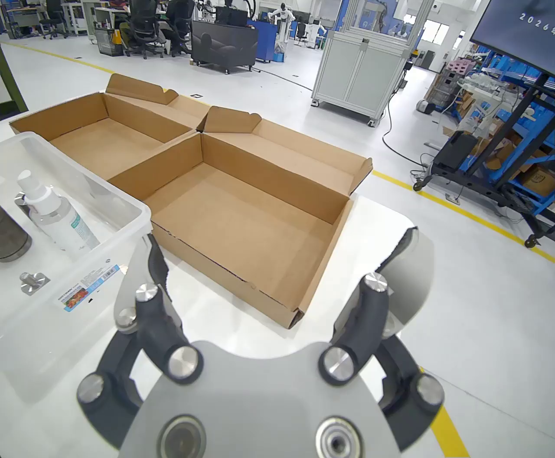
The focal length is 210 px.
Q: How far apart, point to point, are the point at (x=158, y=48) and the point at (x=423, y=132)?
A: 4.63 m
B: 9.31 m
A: A: 4.63 m
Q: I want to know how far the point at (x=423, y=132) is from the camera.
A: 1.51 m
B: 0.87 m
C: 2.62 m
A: C: 2.62 m
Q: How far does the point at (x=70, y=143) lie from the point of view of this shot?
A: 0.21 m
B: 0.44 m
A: B: 0.44 m
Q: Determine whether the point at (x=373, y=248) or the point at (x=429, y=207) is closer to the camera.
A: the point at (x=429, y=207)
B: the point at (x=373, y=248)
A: B: the point at (x=373, y=248)
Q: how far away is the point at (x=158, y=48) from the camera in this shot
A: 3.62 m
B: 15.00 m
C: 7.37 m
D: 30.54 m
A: A: 3.62 m
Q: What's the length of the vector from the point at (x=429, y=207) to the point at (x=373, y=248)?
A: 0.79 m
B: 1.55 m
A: B: 1.55 m
